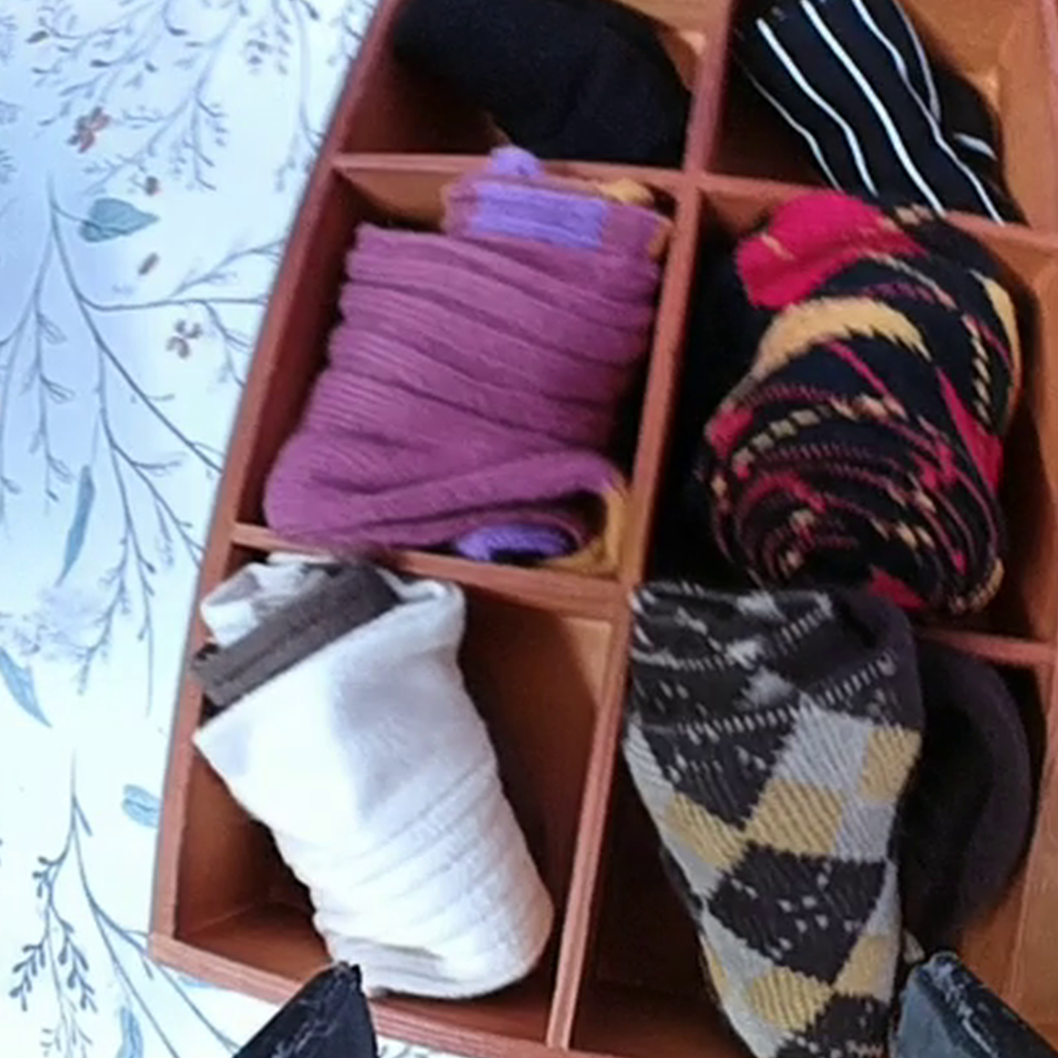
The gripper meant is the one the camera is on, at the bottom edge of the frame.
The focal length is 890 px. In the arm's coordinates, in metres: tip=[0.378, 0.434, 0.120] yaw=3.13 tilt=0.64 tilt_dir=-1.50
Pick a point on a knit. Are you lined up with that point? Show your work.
Knit: at (358, 754)
Spot straight below the gripper: (663, 876)
Gap right in the image ≈ -0.054 m
Gap up in the image ≈ 0.029 m
Image right, in the arm's axes = (cos(yaw), sin(yaw)) = (cos(3.13), sin(3.13)) = (-1.000, 0.012)
Image up, in the arm's axes = (-sin(yaw), cos(yaw)) = (-0.012, -1.000)
Move = gap right * image right + gap up * image up = -0.054 * (-1.000, 0.012) + 0.029 * (-0.012, -1.000) = (0.054, -0.030) m
New position = tip + move = (0.378, 0.434) + (0.054, -0.030) = (0.432, 0.404) m
Distance to move = sqrt(0.054^2 + (-0.030)^2) = 0.062 m
Lined up (within 0.02 m)? 0.062 >= 0.02, so no
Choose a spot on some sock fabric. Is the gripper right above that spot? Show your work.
Sock fabric: at (775, 715)
Spot straight below the gripper: (663, 876)
Gap right in the image ≈ 0.019 m
Gap up in the image ≈ 0.035 m
Image right, in the arm's axes = (cos(yaw), sin(yaw)) = (cos(3.13), sin(3.13)) = (-1.000, 0.012)
Image up, in the arm's axes = (-sin(yaw), cos(yaw)) = (-0.012, -1.000)
Move = gap right * image right + gap up * image up = 0.019 * (-1.000, 0.012) + 0.035 * (-0.012, -1.000) = (-0.019, -0.035) m
New position = tip + move = (0.378, 0.434) + (-0.019, -0.035) = (0.359, 0.399) m
Distance to move = sqrt((-0.019)^2 + (-0.035)^2) = 0.040 m
Lined up (within 0.02 m)? 0.040 >= 0.02, so no
